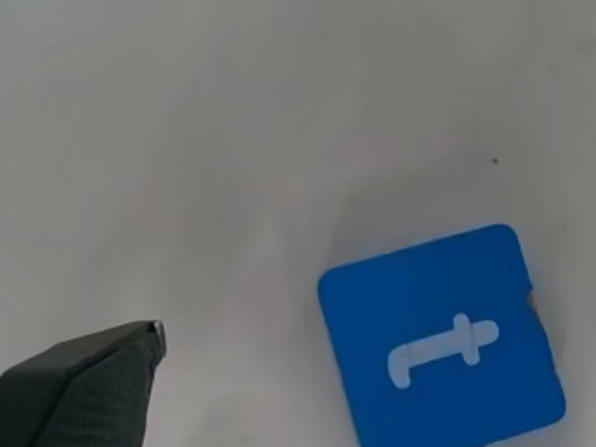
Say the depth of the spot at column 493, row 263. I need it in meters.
0.114
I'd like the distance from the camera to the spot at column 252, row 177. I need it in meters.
0.133
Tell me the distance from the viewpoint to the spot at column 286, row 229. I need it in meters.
0.131
